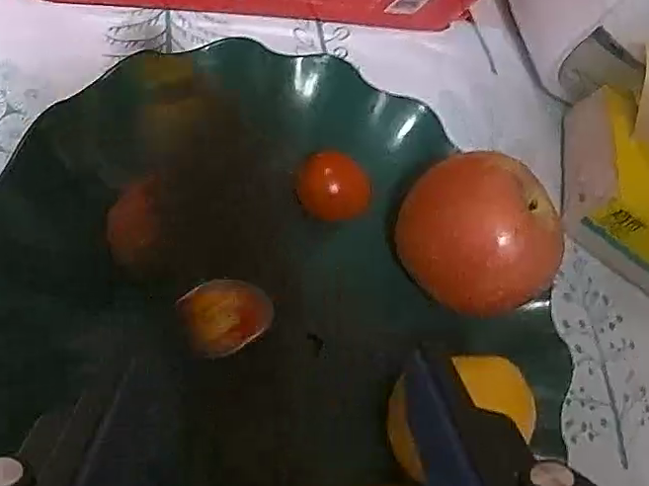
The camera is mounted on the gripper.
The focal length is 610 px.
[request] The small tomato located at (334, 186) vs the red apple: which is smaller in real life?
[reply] The small tomato.
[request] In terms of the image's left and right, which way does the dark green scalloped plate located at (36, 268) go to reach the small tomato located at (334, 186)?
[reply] Right.
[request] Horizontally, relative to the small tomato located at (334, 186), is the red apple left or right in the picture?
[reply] Right.
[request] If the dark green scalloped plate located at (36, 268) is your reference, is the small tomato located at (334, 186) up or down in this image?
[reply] Up.
